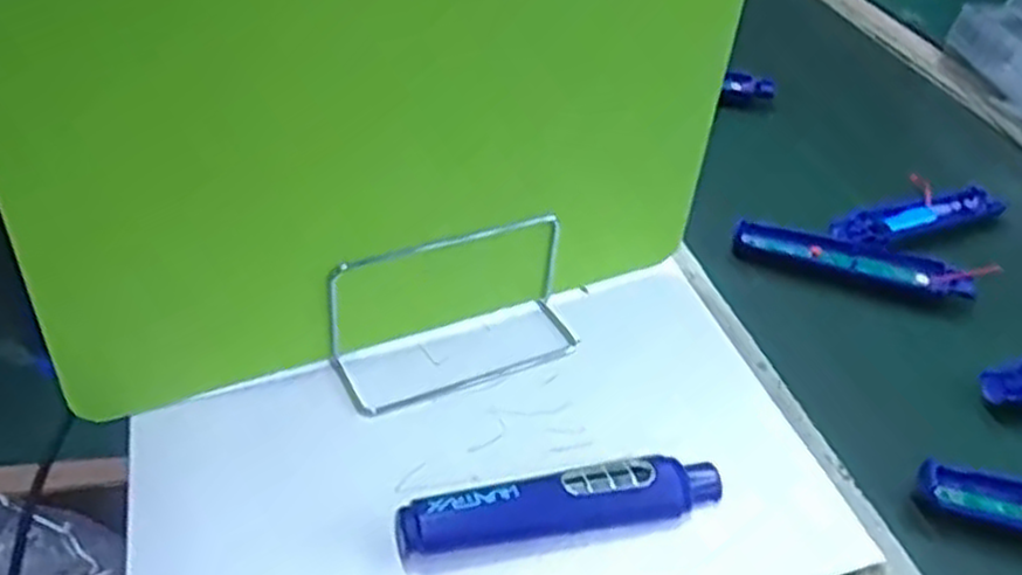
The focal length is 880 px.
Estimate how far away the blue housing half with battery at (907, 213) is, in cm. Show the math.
Opposite edges: (832, 235), (1000, 201)
True size ≈ 13.9 cm
Size in pixels = √((1000 − 832)² + (235 − 201)²) = 171 px
Depth = focal length × true size / size in pixels = 880 × 13.9 / 171 = 71.5 cm
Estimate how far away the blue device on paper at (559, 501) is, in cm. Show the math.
Opposite edges: (395, 526), (720, 479)
True size ≈ 17.1 cm
Size in pixels = √((720 − 395)² + (526 − 479)²) = 328 px
Depth = focal length × true size / size in pixels = 880 × 17.1 / 328 = 45.9 cm
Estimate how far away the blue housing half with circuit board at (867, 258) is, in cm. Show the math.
Opposite edges: (732, 236), (975, 289)
True size ≈ 18.7 cm
Size in pixels = √((975 − 732)² + (289 − 236)²) = 249 px
Depth = focal length × true size / size in pixels = 880 × 18.7 / 249 = 66.1 cm
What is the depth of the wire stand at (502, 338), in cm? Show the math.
Opposite edges: (329, 344), (552, 291)
True size ≈ 13.8 cm
Size in pixels = √((552 − 329)² + (344 − 291)²) = 229 px
Depth = focal length × true size / size in pixels = 880 × 13.8 / 229 = 53.0 cm
